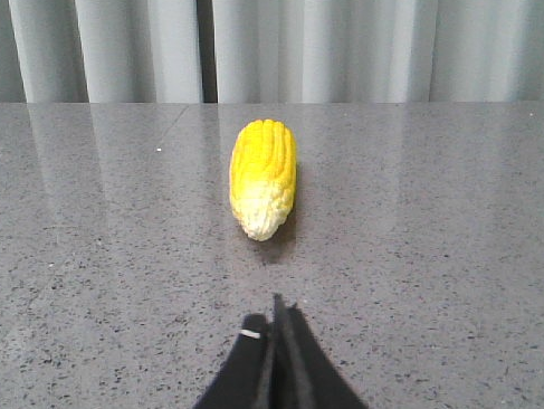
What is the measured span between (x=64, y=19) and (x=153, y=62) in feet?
0.415

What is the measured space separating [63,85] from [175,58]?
0.165 meters

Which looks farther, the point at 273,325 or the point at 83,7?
the point at 83,7

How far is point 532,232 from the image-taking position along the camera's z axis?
14.56 inches

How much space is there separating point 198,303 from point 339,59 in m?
0.486

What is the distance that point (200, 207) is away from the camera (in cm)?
41.5

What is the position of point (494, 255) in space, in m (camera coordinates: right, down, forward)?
(0.137, 0.031, 0.342)

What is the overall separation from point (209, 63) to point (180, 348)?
1.763ft

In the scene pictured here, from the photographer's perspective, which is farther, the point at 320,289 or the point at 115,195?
the point at 115,195

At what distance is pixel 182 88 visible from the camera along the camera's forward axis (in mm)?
736

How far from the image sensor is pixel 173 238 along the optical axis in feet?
1.203

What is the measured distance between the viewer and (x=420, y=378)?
243 mm

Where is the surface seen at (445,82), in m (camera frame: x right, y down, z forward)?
(0.226, -0.160, 0.723)

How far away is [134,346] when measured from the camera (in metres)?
0.264

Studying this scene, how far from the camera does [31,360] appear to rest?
0.839 feet

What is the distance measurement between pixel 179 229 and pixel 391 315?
0.531 ft

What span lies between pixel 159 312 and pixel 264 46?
499 millimetres

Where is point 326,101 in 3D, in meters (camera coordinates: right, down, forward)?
(0.071, -0.135, 0.717)

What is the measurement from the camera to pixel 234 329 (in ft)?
0.904

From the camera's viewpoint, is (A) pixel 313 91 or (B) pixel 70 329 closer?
(B) pixel 70 329

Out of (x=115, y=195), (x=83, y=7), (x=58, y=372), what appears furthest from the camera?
(x=83, y=7)

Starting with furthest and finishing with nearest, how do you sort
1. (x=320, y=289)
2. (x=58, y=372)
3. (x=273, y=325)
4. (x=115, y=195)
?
(x=115, y=195)
(x=320, y=289)
(x=58, y=372)
(x=273, y=325)

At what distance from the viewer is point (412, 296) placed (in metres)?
0.301
